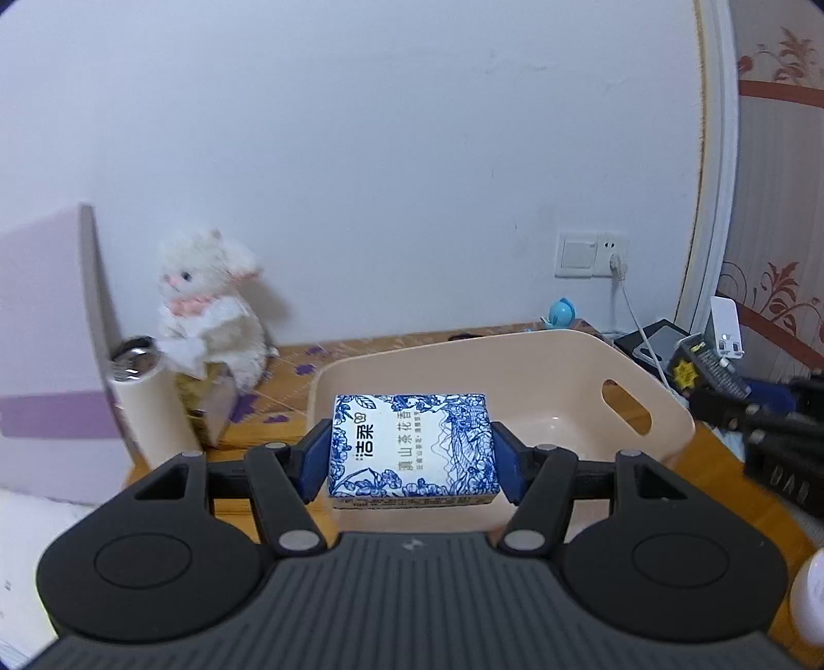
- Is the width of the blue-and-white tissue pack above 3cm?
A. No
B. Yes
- B
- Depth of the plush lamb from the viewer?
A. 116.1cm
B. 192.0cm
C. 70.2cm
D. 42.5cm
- D
